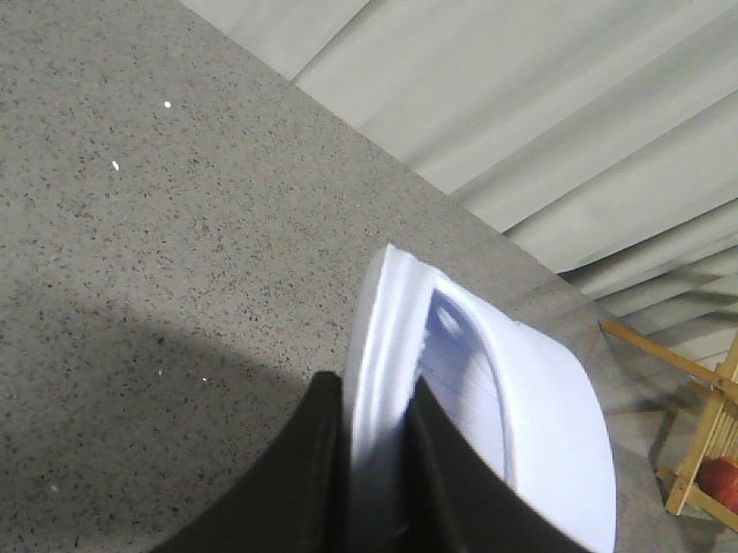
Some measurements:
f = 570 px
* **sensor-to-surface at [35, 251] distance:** 28.4 cm
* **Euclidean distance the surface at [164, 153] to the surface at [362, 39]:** 22.3 cm
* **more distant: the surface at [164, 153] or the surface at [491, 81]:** The surface at [491, 81]
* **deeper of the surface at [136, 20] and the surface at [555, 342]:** The surface at [136, 20]
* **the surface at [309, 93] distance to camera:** 55.2 cm
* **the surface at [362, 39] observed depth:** 50.9 cm
